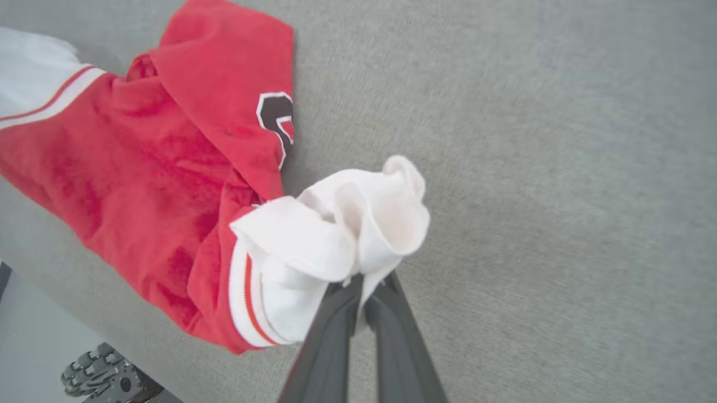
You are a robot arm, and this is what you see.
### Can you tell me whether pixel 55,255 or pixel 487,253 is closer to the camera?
pixel 487,253

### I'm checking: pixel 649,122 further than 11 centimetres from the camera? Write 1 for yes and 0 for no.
1

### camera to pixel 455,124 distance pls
about 19.5 centimetres

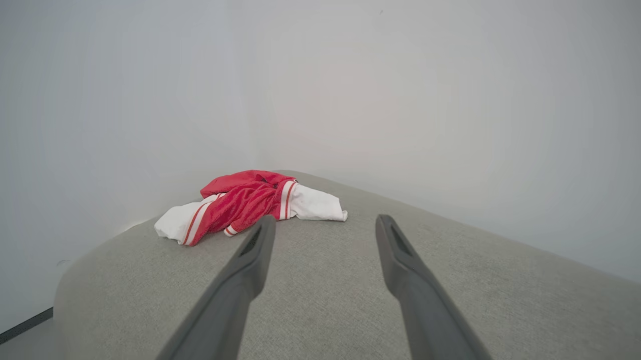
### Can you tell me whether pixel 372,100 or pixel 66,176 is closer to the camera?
pixel 372,100

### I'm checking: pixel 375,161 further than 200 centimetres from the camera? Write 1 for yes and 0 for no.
0

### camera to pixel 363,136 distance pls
about 63.3 centimetres

